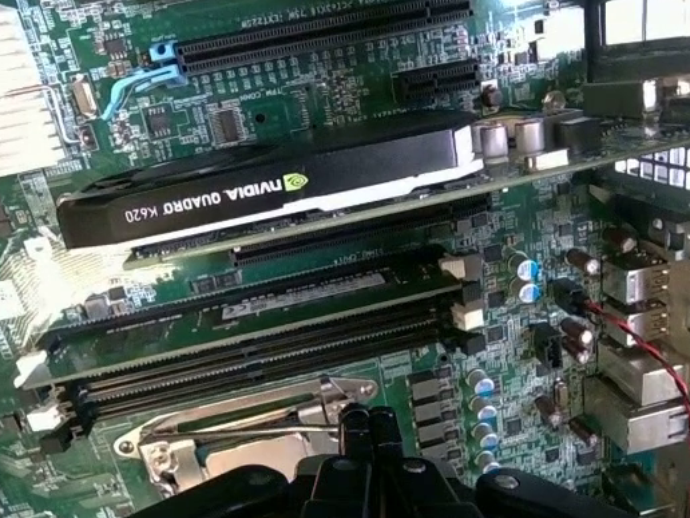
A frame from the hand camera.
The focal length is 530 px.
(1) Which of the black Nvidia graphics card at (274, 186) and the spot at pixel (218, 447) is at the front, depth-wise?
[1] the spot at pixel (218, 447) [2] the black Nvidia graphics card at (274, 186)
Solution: [2] the black Nvidia graphics card at (274, 186)
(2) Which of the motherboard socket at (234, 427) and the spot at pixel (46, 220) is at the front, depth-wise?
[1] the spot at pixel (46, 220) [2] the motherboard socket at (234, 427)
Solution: [1] the spot at pixel (46, 220)
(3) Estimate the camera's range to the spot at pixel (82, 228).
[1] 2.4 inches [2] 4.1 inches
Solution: [2] 4.1 inches
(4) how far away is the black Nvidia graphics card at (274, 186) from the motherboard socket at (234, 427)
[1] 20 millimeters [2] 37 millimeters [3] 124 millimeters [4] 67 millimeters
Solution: [3] 124 millimeters
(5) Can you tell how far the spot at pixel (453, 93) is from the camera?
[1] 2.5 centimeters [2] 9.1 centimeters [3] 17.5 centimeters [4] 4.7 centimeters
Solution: [3] 17.5 centimeters
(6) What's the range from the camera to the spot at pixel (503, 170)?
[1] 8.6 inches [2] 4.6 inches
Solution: [2] 4.6 inches
